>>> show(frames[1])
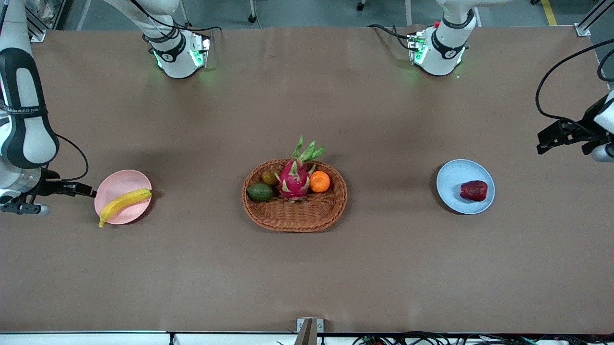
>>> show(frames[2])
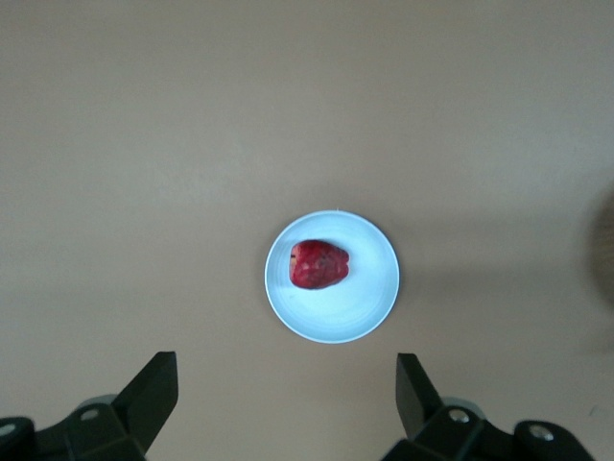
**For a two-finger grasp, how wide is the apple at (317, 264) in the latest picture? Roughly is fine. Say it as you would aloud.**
eight centimetres

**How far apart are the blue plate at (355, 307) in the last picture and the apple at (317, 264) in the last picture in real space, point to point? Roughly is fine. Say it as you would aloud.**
eleven centimetres

